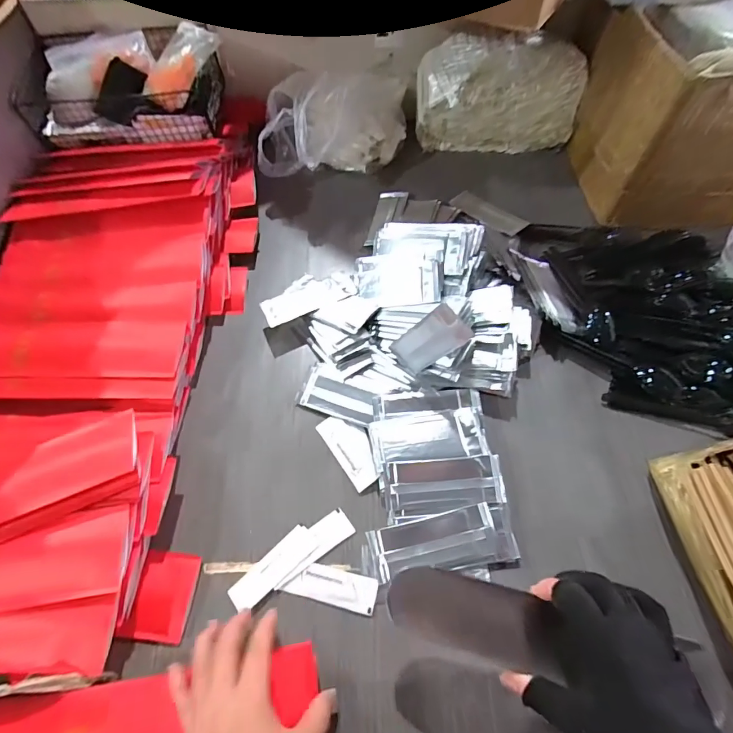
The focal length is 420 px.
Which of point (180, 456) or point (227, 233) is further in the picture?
point (227, 233)

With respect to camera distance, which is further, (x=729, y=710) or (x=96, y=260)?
(x=96, y=260)

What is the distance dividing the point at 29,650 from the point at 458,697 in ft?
1.228

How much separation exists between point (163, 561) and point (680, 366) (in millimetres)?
605

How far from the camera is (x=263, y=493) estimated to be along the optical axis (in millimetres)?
452

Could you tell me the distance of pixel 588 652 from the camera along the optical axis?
28.7 centimetres

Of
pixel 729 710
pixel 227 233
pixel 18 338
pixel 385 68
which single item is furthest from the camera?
pixel 385 68

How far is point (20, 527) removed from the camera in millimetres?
376

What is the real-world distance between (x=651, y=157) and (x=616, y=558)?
49.3cm

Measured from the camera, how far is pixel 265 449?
0.477m

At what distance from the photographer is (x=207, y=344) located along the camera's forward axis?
0.551m

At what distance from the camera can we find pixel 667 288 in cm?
51.8

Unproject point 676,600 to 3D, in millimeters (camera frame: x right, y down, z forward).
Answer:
(296, 223, 399)

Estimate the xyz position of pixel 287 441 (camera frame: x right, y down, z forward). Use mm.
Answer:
(-91, 87, 481)

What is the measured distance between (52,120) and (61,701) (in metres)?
0.757

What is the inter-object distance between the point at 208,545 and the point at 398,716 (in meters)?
0.232

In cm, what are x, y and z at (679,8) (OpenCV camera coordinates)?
(41.3, -47.3, 55.1)

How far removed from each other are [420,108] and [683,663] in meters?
0.755

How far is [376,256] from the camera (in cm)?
54.6

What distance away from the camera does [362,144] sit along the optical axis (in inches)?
27.04

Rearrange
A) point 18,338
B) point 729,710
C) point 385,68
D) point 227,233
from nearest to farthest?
point 729,710
point 18,338
point 227,233
point 385,68

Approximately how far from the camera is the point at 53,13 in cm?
63.8

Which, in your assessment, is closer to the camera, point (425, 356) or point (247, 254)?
point (425, 356)
